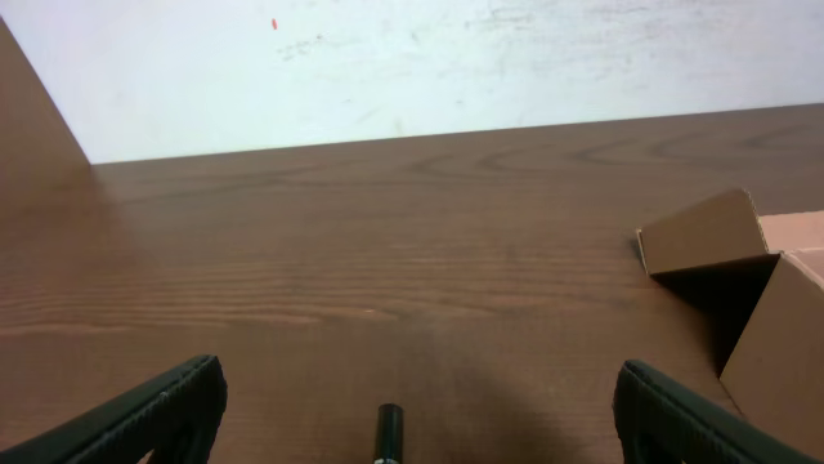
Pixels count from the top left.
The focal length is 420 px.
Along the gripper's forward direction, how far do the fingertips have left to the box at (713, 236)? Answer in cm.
14.8
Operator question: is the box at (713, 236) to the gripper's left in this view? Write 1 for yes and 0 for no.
0
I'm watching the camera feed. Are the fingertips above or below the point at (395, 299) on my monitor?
below
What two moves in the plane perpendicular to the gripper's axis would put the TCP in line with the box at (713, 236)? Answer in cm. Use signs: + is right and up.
(17.6, -3.7)
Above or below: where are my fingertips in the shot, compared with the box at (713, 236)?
below
